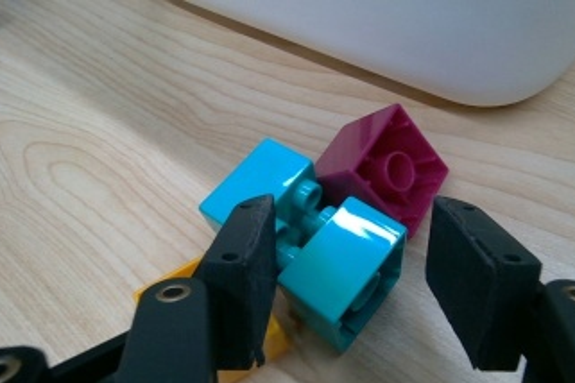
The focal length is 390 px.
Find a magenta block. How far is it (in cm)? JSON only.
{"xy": [382, 165], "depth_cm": 12.2}
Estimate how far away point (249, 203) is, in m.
0.092
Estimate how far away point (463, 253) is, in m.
0.081
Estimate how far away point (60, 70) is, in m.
0.211
